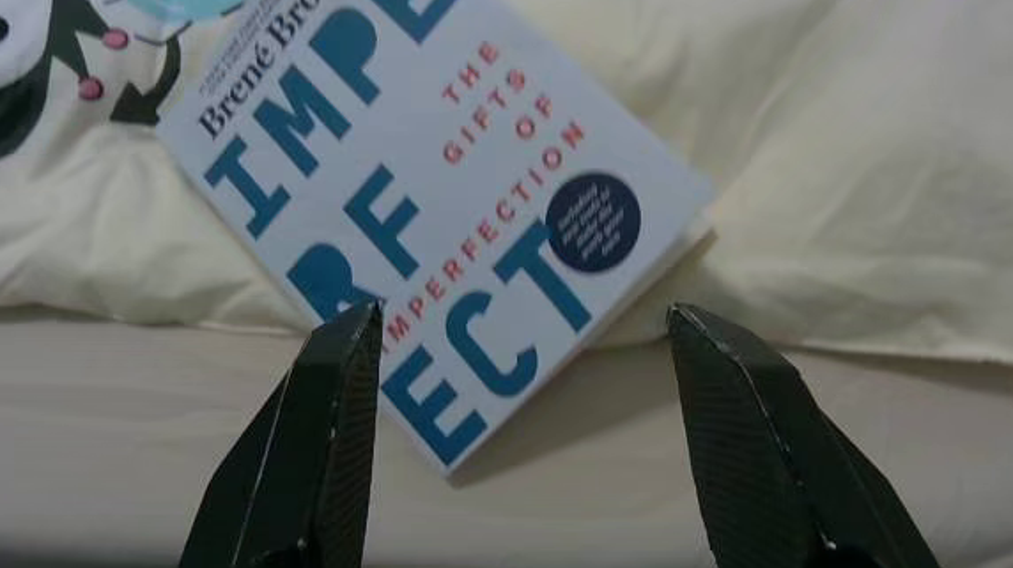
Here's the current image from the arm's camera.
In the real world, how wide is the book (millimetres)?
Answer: 137
